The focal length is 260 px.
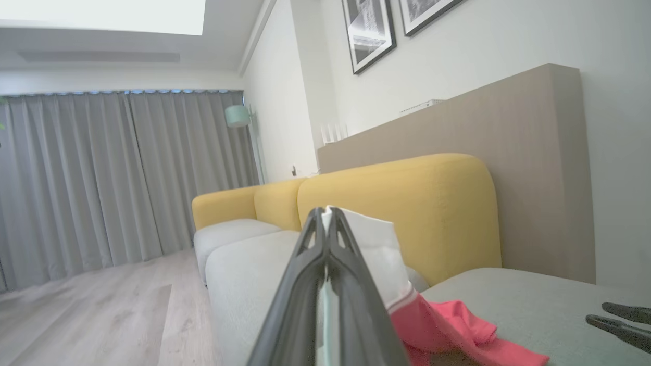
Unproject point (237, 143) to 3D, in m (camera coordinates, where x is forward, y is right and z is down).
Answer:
(3.537, -1.216, -0.537)

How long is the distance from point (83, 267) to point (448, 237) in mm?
3666

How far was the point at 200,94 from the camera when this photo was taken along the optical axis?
337.9 cm

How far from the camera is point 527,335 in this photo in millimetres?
360

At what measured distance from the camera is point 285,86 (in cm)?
230.5

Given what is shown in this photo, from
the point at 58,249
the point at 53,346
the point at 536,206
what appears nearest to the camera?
the point at 536,206

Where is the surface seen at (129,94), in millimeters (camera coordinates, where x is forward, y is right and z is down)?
(2987, -2317, -1053)

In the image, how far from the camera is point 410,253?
837mm

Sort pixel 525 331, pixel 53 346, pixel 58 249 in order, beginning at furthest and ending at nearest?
pixel 58 249 > pixel 53 346 > pixel 525 331

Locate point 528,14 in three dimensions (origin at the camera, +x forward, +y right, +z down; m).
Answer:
(0.950, 0.767, -0.638)

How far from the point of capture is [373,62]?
1.701m

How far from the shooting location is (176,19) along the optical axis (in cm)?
241.3

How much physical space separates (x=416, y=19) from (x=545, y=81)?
859mm

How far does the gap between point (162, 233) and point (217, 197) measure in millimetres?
1074

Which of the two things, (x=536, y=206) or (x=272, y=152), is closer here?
(x=536, y=206)

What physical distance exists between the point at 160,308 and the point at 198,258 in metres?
0.368

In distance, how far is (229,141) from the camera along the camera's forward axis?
3.499m

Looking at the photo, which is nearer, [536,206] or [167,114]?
[536,206]

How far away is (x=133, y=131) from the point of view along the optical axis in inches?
117.21

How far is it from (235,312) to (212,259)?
69.3 cm

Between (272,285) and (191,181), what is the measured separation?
9.674 ft

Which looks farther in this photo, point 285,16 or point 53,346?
point 285,16

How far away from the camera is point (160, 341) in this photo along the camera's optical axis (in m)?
1.135
